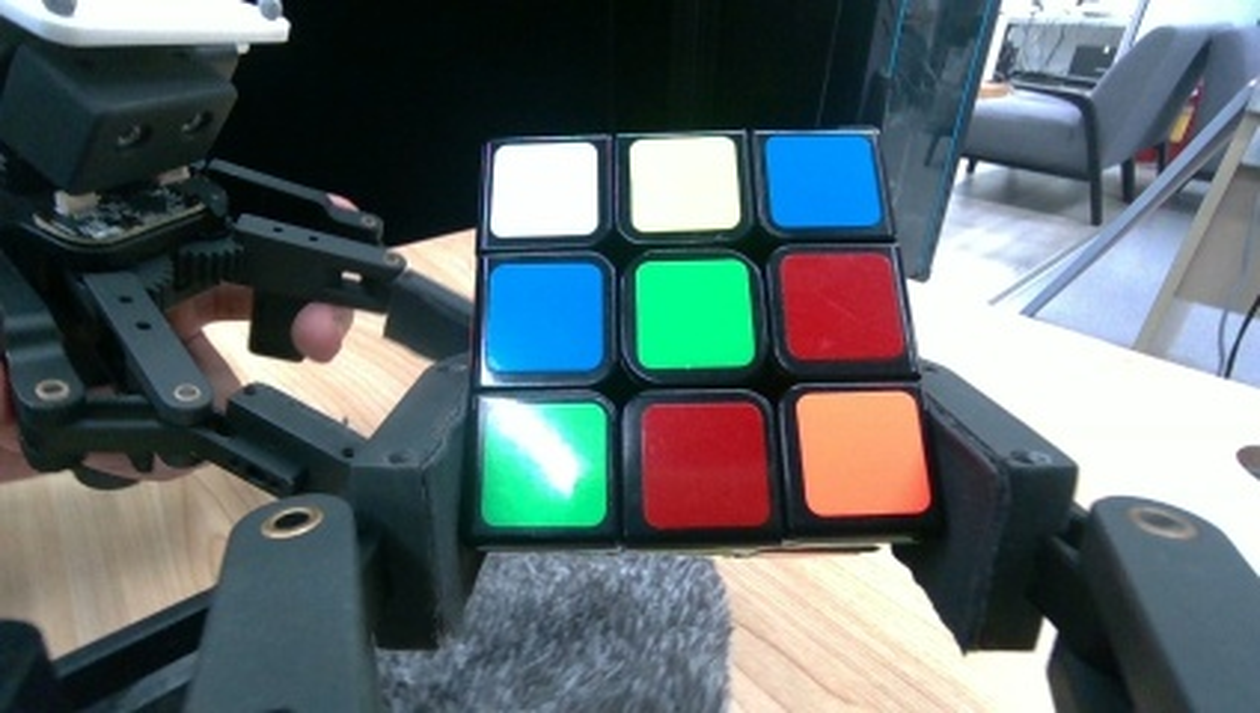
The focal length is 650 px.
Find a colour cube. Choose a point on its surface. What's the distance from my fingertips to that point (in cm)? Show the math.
Where the fingertips would meet: pixel (679, 394), depth ≈ 11.2 cm
Colour cube: pixel (696, 420), depth ≈ 8.1 cm
Forward = object depth − fingertip depth = 8.1 − 11.2 = -3.1 cm
Right of the fingertips ≈ 0.0 cm
Down from the fingertips ≈ 0.2 cm
Distance = √(forward² + right² + down²) = √((-3.1)² + 0.0² + 0.2²) = 3.1 cm
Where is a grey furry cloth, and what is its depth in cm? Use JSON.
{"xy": [595, 631], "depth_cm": 16.9}
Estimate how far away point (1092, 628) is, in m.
0.06
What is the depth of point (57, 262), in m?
0.15
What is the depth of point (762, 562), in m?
0.25
